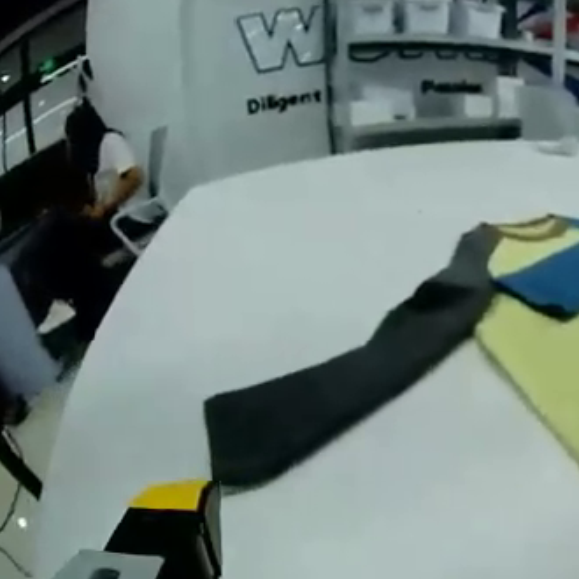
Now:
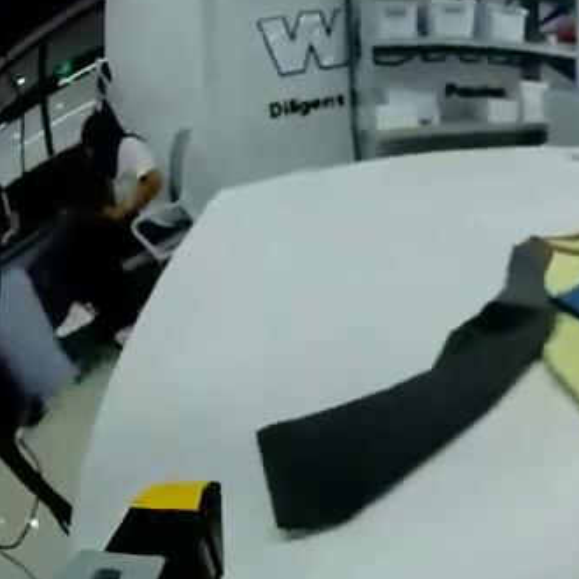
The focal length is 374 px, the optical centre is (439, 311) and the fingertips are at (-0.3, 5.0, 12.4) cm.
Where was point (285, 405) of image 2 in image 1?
[233, 378]
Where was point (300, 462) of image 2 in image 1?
[241, 427]
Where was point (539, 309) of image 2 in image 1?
[474, 289]
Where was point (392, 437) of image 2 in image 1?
[322, 404]
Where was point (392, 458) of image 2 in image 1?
[320, 424]
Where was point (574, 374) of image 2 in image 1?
[504, 352]
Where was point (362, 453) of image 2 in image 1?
[294, 419]
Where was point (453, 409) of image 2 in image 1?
[381, 380]
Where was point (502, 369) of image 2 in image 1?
[432, 345]
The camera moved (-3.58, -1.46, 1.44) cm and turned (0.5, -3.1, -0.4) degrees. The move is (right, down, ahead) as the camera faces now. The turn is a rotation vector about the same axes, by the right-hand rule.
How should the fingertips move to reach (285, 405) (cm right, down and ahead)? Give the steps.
Same point in image 1: (233, 378)
Lens distortion: too large to triangulate
Estimated depth ≈ 25.7 cm
Right of the camera ≈ -11.5 cm
Down from the camera ≈ 7.1 cm
From the fingertips = (right, down, depth) - fingertips = (-11.5, 7.1, 25.7) - (-0.3, 5.0, 12.4) = (-11.2, 2.1, 13.3) cm
Is that point where the fingertips would close? no
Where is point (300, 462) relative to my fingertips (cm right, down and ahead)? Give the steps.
Same point in image 1: (241, 427)
Lens distortion: too large to triangulate
Estimated depth ≈ 20.8 cm
Right of the camera ≈ -8.6 cm
Down from the camera ≈ 9.4 cm
From the fingertips = (right, down, depth) - fingertips = (-8.6, 9.4, 20.8) - (-0.3, 5.0, 12.4) = (-8.3, 4.4, 8.4) cm
Is that point where the fingertips would close? no
